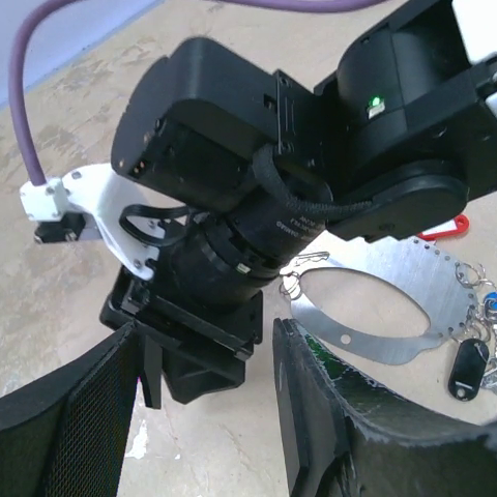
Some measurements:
Question: The bare silver key at column 496, row 380 left of the gripper? Reply YES or NO.
Answer: NO.

